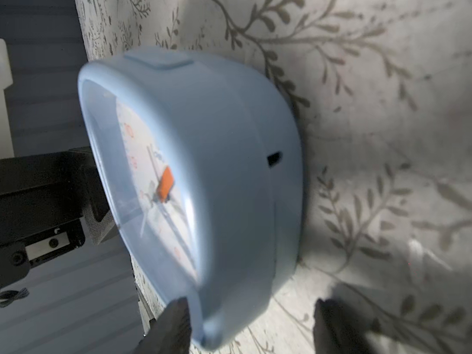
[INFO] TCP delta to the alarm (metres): 0.017 to the left; 0.058 up; 0.005 forward
